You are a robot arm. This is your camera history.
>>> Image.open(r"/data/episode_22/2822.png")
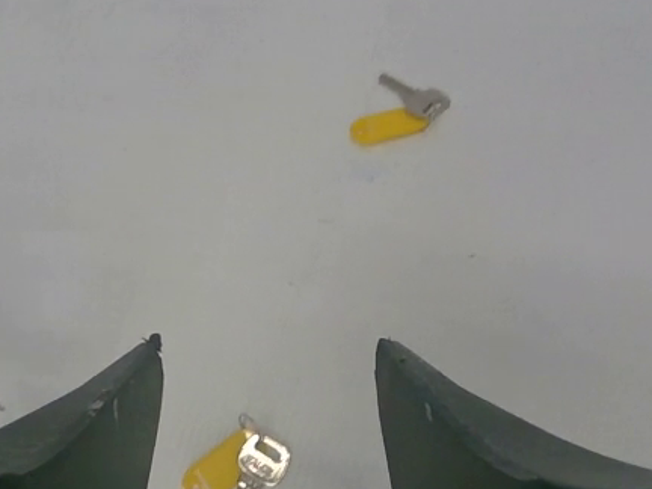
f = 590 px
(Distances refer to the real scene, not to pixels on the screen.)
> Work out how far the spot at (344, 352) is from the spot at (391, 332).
2.6cm
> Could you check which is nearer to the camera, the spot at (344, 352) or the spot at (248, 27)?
the spot at (344, 352)
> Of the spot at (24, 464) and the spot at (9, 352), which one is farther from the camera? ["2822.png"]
the spot at (9, 352)
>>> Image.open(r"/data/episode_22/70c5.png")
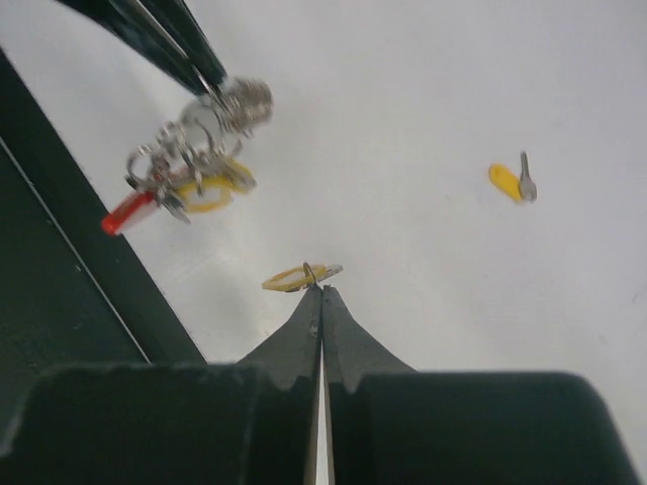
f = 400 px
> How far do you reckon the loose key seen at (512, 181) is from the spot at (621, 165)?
16.3cm
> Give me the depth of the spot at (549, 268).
41.3cm
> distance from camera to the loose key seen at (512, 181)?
41.0cm
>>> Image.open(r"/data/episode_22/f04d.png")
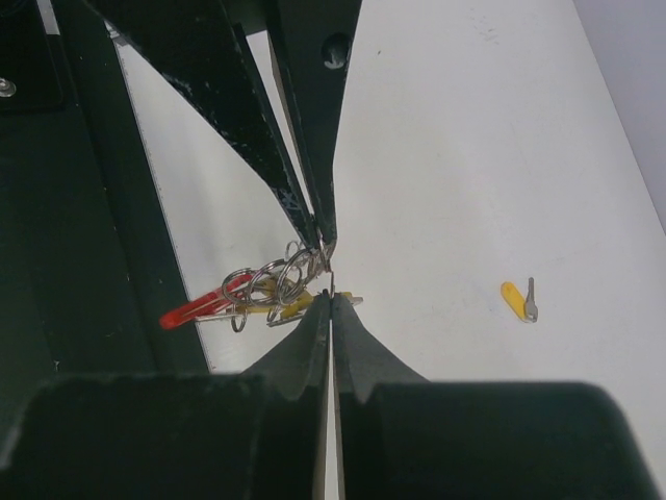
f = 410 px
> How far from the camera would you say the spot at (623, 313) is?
54.5cm
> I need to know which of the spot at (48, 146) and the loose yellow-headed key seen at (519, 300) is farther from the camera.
the loose yellow-headed key seen at (519, 300)
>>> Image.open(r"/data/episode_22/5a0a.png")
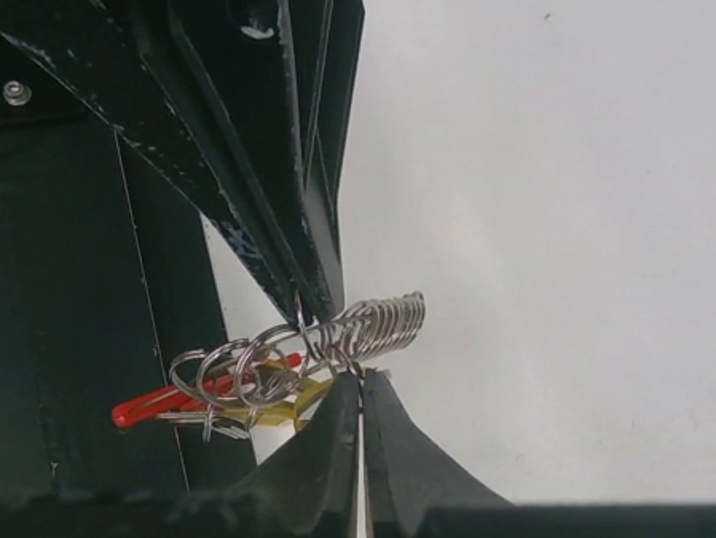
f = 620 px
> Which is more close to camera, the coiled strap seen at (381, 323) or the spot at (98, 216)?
the coiled strap seen at (381, 323)
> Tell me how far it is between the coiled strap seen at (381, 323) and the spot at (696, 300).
31.5cm
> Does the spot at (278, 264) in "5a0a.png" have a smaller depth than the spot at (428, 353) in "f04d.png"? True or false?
true
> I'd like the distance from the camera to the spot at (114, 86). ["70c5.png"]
31.4cm
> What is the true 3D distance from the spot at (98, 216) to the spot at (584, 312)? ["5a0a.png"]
29.5cm
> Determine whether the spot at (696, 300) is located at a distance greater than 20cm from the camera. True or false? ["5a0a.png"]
true
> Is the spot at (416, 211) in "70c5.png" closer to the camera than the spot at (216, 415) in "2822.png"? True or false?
false
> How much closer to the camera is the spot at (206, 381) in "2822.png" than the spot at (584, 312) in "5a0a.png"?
7.6cm
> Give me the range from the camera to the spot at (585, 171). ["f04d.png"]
57.4cm
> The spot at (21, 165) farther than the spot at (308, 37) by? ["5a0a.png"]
21.2cm
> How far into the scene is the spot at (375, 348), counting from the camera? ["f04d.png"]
9.5cm
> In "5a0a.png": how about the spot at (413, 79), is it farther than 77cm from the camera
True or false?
false
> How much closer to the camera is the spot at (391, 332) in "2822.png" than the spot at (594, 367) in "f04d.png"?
19.5cm
